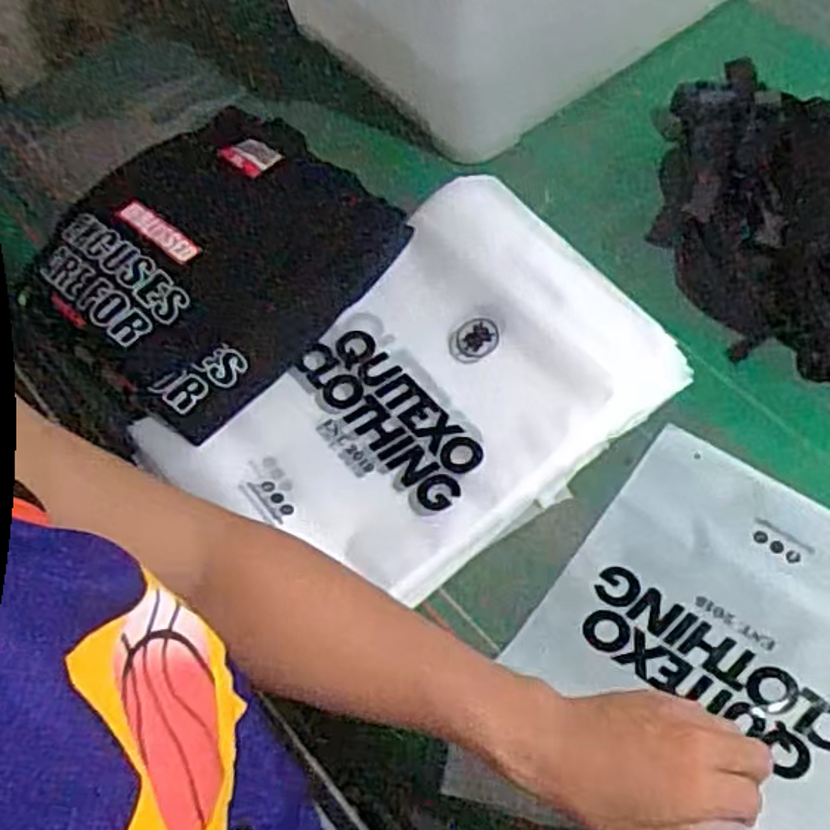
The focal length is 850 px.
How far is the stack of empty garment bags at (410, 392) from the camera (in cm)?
68.9
